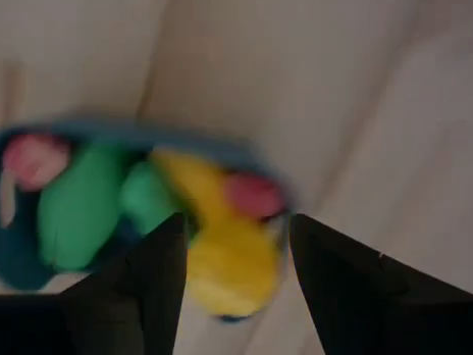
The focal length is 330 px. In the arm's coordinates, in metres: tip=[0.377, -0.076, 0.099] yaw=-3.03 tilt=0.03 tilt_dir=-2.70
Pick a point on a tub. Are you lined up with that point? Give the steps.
Tub: at (1, 233)
Going straight down, the gripper lands at: (226, 169)
Error right in the picture: about -0.119 m
Error up in the picture: about -0.031 m
Picture right, in the arm's axes = (cos(yaw), sin(yaw)) = (cos(-3.03), sin(-3.03)) = (-0.994, -0.111)
Picture up, in the arm's axes = (-sin(yaw), cos(yaw)) = (0.111, -0.994)
Move = error right * picture right + error up * picture up = -0.119 * (-0.994, -0.111) + (-0.031) * (0.111, -0.994) = (0.115, 0.044) m
New position = tip + move = (0.377, -0.076) + (0.115, 0.044) = (0.492, -0.032) m
Distance to move = sqrt(0.115^2 + 0.044^2) = 0.123 m
Lined up (within 0.02 m)? 0.123 >= 0.02, so no
